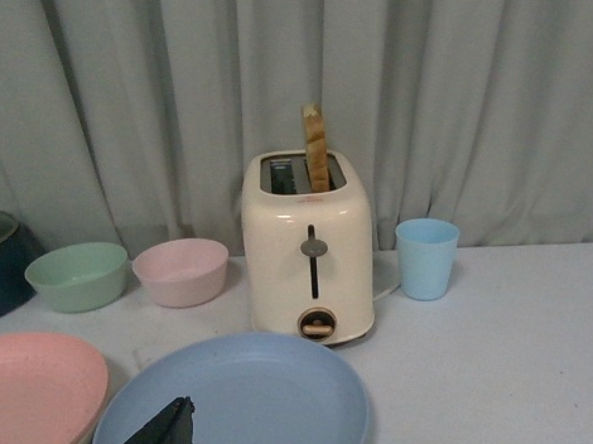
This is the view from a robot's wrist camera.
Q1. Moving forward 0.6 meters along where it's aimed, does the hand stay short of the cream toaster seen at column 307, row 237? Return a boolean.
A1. False

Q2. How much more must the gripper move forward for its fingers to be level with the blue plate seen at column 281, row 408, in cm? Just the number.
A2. 27.4

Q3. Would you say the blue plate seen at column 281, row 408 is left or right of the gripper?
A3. left

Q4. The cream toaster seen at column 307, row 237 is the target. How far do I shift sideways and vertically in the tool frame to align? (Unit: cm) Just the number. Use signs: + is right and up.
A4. -3.8, -12.6

